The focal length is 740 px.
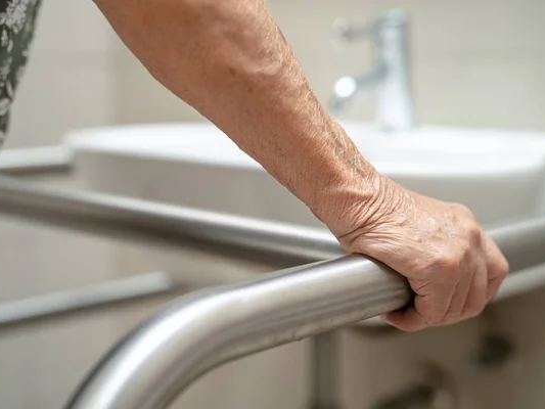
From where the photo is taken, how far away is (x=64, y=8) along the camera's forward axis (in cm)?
134

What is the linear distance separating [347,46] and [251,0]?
77cm

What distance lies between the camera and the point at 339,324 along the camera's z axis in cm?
35

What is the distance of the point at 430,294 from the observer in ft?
1.31

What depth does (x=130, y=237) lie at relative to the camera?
59cm

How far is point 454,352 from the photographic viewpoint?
1017mm

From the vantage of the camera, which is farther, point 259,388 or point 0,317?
point 259,388

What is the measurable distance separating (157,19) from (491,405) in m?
0.83

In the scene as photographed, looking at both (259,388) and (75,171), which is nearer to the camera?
(75,171)

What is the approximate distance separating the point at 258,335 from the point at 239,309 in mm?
15

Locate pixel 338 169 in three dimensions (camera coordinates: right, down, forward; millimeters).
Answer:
(36, -19, 402)

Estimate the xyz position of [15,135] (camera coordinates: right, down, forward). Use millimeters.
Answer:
(-451, -121, 1300)

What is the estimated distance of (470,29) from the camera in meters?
0.97

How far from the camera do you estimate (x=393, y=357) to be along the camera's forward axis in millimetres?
1075

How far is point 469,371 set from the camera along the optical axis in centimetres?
100

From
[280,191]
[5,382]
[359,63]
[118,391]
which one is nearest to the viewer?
[118,391]

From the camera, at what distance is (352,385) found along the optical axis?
1.13m

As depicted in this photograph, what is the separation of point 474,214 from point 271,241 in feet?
0.88

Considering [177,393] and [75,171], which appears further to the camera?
[75,171]

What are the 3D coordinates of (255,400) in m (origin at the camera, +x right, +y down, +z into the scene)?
(-0.03, 0.34, 1.26)

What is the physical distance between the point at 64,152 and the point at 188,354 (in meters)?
0.72

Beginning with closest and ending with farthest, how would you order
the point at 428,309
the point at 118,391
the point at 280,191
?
1. the point at 118,391
2. the point at 428,309
3. the point at 280,191

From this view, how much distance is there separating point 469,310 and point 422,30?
665 mm
